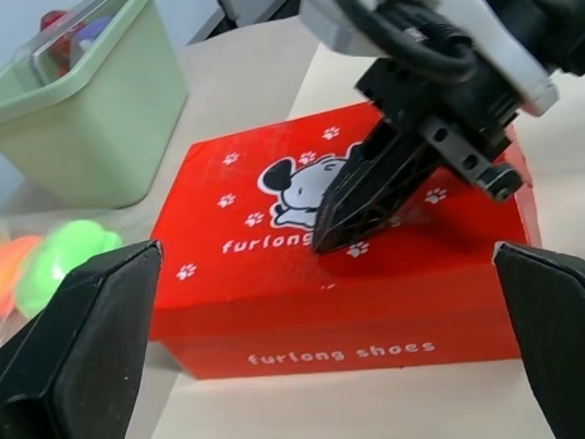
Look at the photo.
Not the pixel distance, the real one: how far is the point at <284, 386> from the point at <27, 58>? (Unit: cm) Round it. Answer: About 48cm, straight-line.
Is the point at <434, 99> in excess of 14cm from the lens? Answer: yes
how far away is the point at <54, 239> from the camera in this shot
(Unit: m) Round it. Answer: I'd say 0.42m.
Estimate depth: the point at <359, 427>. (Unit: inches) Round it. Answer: The depth is 9in.
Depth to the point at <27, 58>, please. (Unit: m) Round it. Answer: Approximately 0.55m.
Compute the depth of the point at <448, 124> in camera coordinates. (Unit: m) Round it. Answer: It's roughly 0.19m from the lens.
